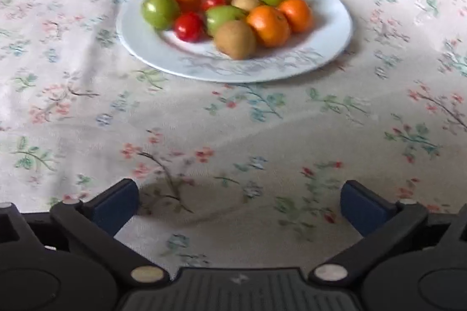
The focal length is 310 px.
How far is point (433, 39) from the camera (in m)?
0.26
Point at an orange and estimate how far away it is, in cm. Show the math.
Pixel: (267, 21)
Endpoints: (257, 7), (282, 44)
Span in the image = sqrt((282 - 257)**2 + (44 - 7)**2) = 45 px
Actual span ~ 3.4 cm
Depth = focal length * actual span / span in the image = 310 * 3.4 / 45 = 23.4 cm
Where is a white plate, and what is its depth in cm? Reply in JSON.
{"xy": [306, 52], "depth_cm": 22.4}
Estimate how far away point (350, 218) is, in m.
0.12
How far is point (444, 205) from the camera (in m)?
0.14
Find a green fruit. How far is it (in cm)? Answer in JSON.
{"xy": [160, 8], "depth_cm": 23.3}
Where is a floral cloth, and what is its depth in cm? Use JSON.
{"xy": [448, 103], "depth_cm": 20.3}
